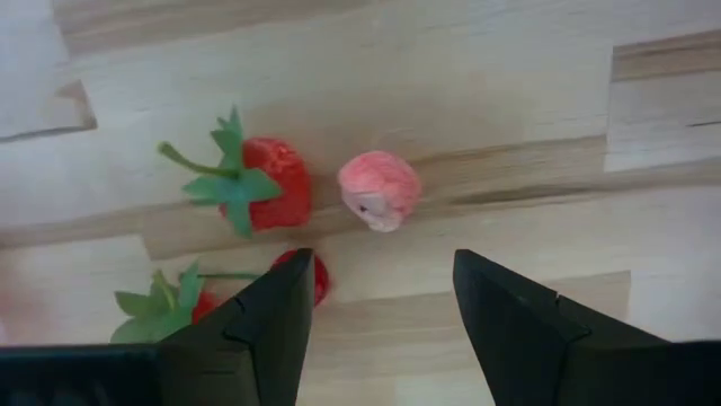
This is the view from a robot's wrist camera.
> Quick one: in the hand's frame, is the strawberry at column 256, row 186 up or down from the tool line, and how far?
up 2.1 centimetres
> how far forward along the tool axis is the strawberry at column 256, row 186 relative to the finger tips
1.1 centimetres
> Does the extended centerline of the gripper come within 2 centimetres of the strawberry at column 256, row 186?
no
